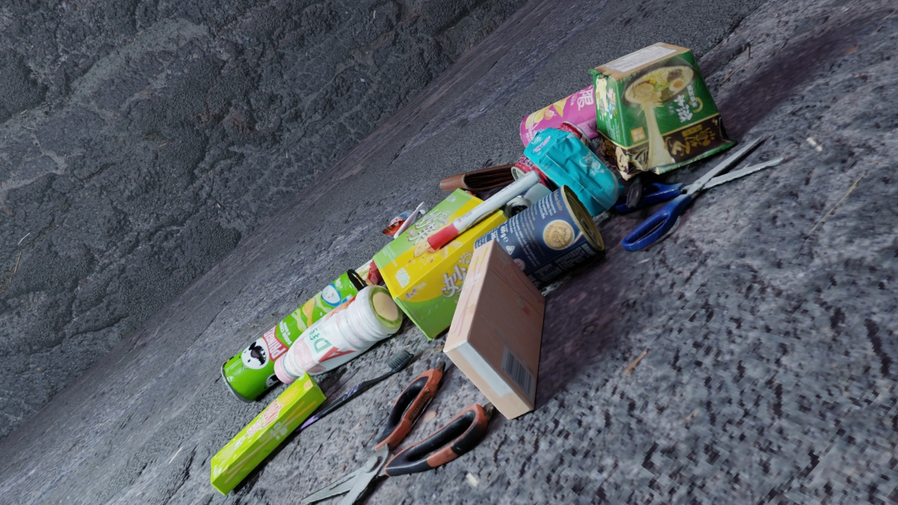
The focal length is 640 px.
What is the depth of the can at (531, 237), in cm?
65.0
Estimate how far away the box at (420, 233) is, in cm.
101.7
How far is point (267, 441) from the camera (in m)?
0.766
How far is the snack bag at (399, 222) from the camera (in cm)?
106.9
